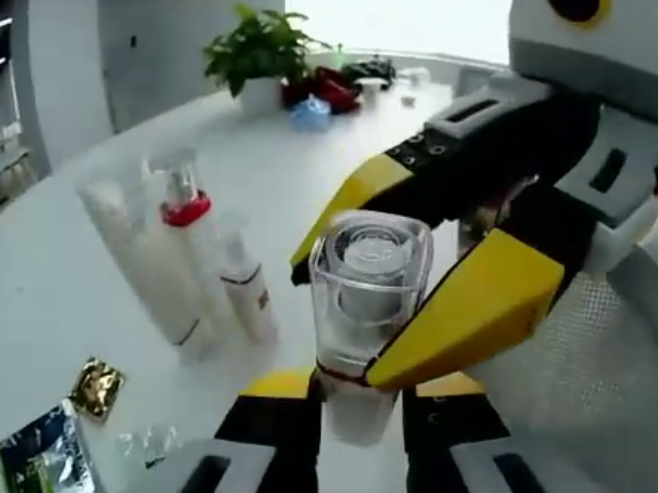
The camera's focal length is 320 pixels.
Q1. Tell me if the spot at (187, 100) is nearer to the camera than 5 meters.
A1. Yes.

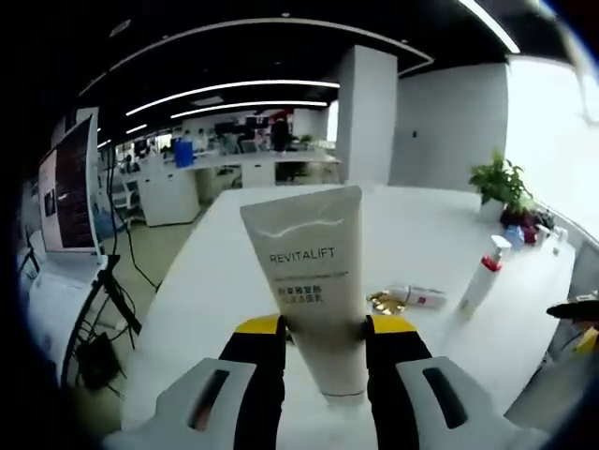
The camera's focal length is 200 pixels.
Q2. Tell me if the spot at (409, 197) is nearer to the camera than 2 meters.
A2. Yes.

